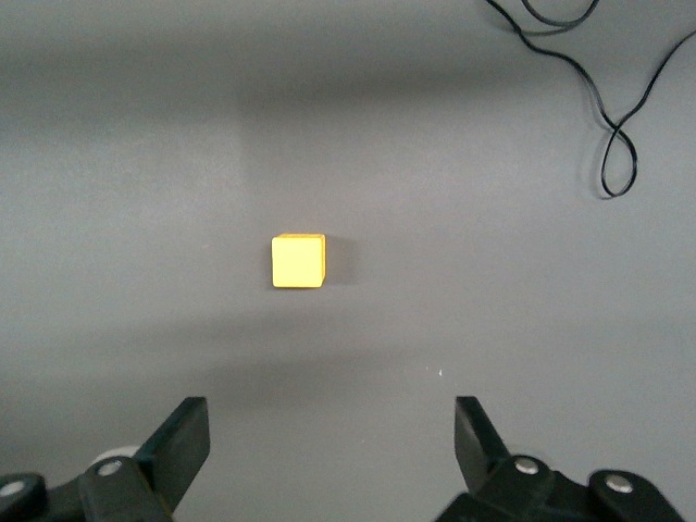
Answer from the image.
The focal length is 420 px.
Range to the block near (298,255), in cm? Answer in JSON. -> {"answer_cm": 42.9}
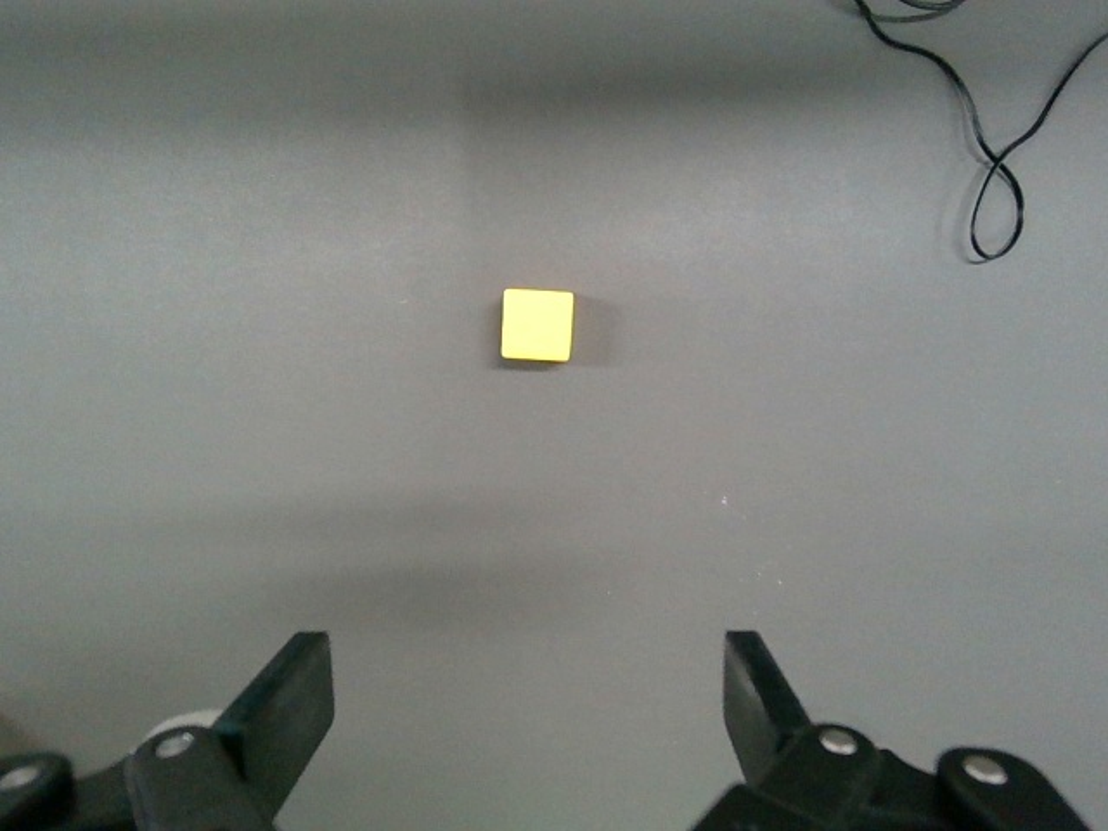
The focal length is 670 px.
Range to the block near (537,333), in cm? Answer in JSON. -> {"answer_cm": 49.2}
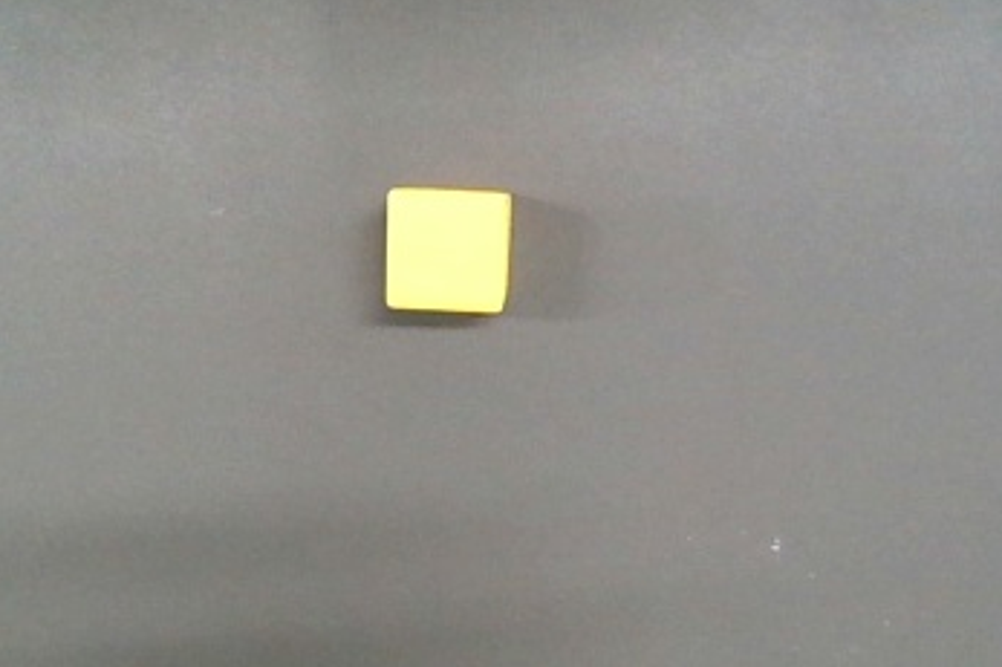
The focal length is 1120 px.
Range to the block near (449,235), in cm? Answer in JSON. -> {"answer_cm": 47.1}
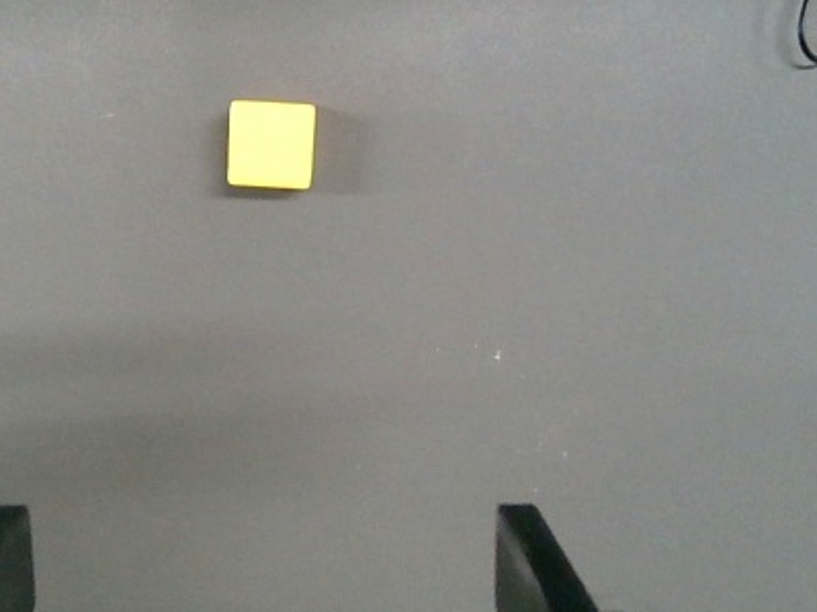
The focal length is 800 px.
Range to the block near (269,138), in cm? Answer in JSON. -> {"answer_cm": 47.6}
